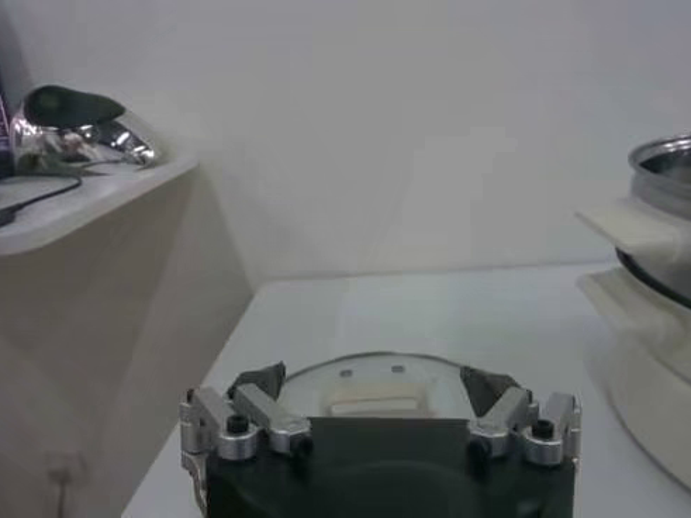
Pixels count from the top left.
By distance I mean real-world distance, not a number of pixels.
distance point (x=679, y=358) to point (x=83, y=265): 0.81 m
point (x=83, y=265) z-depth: 0.77 m
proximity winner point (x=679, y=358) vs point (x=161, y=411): point (x=679, y=358)
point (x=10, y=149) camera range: 0.65 m
